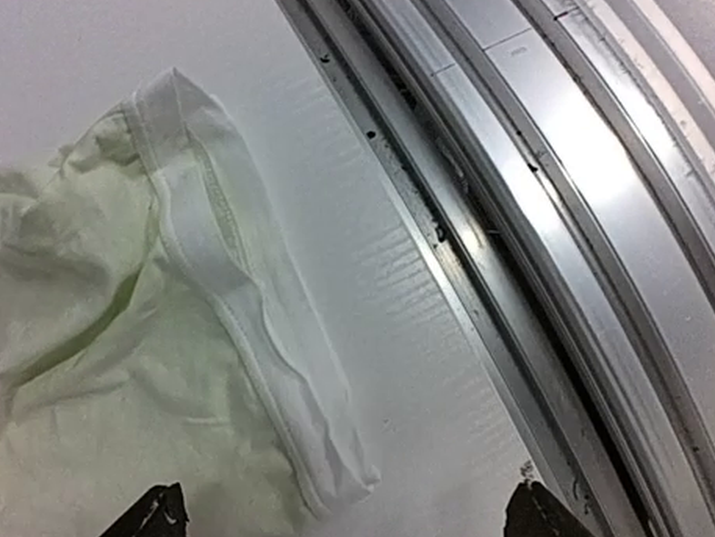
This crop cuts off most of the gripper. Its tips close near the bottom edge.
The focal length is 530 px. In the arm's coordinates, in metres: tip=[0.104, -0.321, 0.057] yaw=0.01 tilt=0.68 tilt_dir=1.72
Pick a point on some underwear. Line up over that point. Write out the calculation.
Underwear: pixel (80, 346)
Going straight down, the gripper lands at: (368, 466)
Offset right in the picture ≈ -0.093 m
Offset up in the picture ≈ 0.034 m
Picture right, in the arm's axes = (cos(yaw), sin(yaw)) = (cos(0.01), sin(0.01)) = (1.000, 0.010)
Picture up, in the arm's axes = (-sin(yaw), cos(yaw)) = (-0.010, 1.000)
Move = offset right × picture right + offset up × picture up = -0.093 × (1.000, 0.010) + 0.034 × (-0.010, 1.000) = (-0.093, 0.033) m
Goal = tip + move = (0.104, -0.321) + (-0.093, 0.033) = (0.011, -0.288) m
Distance to move = √((-0.093)² + 0.033²) = 0.099 m
Lined up before moving (within 0.02 m)? 0.099 ≥ 0.02, so no
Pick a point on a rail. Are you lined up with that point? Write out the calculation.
Rail: pixel (612, 190)
Going straight down, the gripper lands at: (368, 466)
Offset right in the picture ≈ 0.075 m
Offset up in the picture ≈ 0.078 m
Picture right, in the arm's axes = (cos(yaw), sin(yaw)) = (cos(0.01), sin(0.01)) = (1.000, 0.010)
Picture up, in the arm's axes = (-sin(yaw), cos(yaw)) = (-0.010, 1.000)
Move = offset right × picture right + offset up × picture up = 0.075 × (1.000, 0.010) + 0.078 × (-0.010, 1.000) = (0.074, 0.079) m
Goal = tip + move = (0.104, -0.321) + (0.074, 0.079) = (0.178, -0.242) m
Distance to move = √(0.074² + 0.079²) = 0.108 m
Lined up (within 0.02 m)? 0.108 ≥ 0.02, so no
